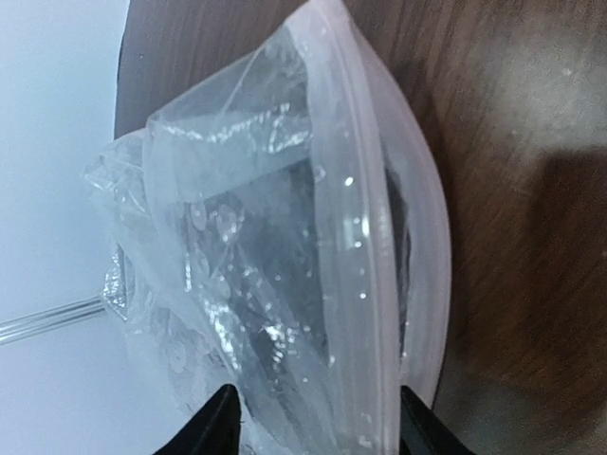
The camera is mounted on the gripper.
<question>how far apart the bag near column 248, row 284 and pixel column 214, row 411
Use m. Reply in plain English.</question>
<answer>0.086m or so.</answer>
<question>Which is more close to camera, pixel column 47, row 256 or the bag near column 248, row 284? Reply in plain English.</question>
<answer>The bag near column 248, row 284 is closest.</answer>
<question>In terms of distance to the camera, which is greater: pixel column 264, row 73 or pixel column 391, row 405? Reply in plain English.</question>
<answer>Pixel column 264, row 73, it's more distant.</answer>
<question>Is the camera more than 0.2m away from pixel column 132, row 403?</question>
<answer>yes</answer>
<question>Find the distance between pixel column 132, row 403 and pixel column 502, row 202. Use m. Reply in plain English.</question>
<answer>Roughly 0.649m in a straight line.</answer>
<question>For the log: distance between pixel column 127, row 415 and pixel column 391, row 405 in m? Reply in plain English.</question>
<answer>They're about 0.594m apart.</answer>
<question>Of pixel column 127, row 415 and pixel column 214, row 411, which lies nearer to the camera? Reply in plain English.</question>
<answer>Pixel column 214, row 411 is closest.</answer>
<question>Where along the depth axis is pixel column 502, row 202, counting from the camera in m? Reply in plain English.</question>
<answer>Depth: 0.079m.</answer>
